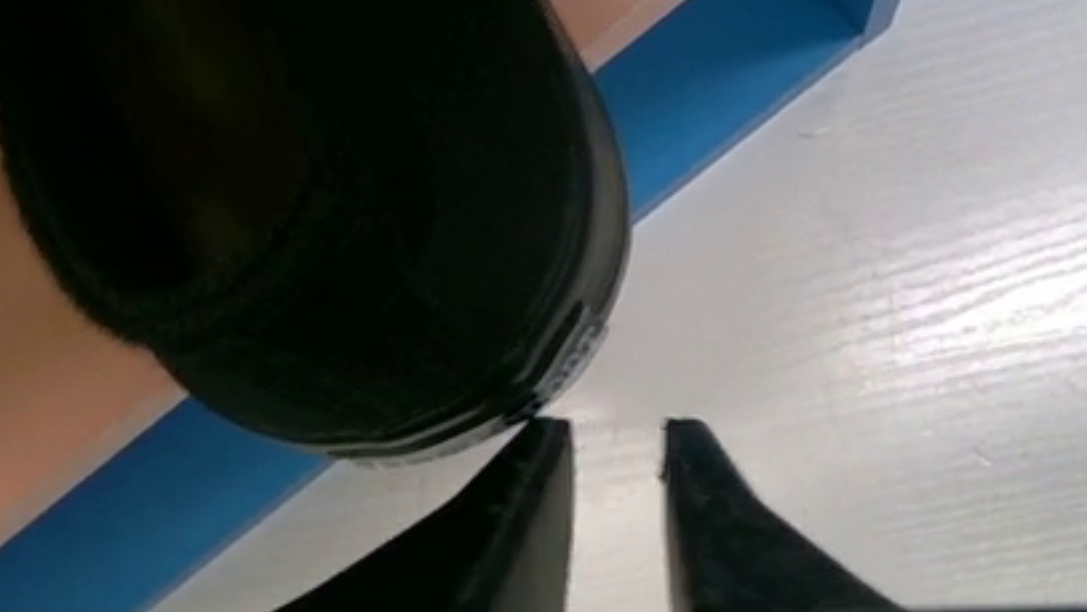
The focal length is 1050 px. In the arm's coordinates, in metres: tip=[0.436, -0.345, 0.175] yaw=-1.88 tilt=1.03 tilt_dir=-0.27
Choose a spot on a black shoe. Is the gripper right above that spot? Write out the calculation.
Black shoe: at (308, 137)
Going straight down, the gripper lands at: (675, 450)
Offset right in the picture: about -0.032 m
Offset up in the picture: about 0.033 m
Picture right, in the arm's axes = (cos(yaw), sin(yaw)) = (cos(-1.88), sin(-1.88)) = (-0.304, -0.953)
Picture up, in the arm's axes = (-sin(yaw), cos(yaw)) = (0.953, -0.304)
Move = offset right * picture right + offset up * picture up = -0.032 * (-0.304, -0.953) + 0.033 * (0.953, -0.304) = (0.041, 0.020) m
New position = tip + move = (0.436, -0.345) + (0.041, 0.020) = (0.477, -0.325) m
Length of the move = sqrt(0.041^2 + 0.020^2) = 0.046 m
Lined up (within 0.02 m)? 0.046 >= 0.02, so no
